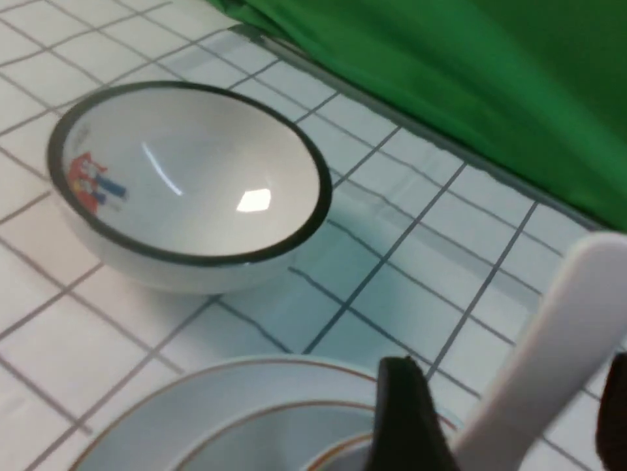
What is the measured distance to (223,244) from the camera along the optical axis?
0.260 m

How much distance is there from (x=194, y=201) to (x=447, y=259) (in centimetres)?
14.0

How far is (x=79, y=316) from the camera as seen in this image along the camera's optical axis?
0.247 m

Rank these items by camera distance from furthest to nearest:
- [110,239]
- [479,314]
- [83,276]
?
[479,314] > [83,276] > [110,239]

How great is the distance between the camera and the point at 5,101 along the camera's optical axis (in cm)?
32.4

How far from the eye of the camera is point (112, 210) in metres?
0.258

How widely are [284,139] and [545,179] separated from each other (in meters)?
0.178

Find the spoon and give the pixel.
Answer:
[561, 354]

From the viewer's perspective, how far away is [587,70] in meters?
0.327

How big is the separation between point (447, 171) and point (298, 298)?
0.498ft

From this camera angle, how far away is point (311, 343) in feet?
0.871

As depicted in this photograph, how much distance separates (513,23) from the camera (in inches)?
13.23

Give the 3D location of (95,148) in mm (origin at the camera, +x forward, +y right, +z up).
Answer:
(257, -95, 38)

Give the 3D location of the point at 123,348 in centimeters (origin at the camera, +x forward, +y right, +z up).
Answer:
(24.2, -7.8, -4.6)

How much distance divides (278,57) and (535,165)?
0.622 feet

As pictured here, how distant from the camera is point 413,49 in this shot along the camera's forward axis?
367mm

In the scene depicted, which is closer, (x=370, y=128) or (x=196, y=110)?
(x=196, y=110)
